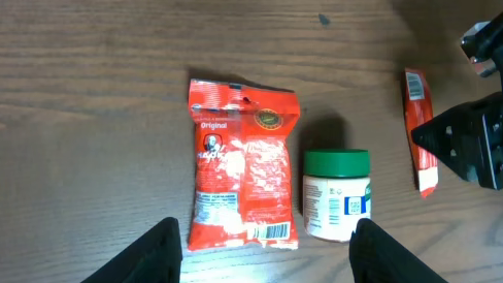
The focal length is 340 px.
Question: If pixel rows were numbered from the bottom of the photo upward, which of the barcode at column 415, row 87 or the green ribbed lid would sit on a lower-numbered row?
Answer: The green ribbed lid.

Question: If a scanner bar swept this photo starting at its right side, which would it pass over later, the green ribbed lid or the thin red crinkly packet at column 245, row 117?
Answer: The thin red crinkly packet.

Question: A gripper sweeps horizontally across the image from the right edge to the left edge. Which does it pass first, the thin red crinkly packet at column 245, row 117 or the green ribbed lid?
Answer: The green ribbed lid.

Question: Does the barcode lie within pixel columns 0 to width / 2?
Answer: No.

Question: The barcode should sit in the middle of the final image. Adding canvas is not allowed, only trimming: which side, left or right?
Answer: Left.

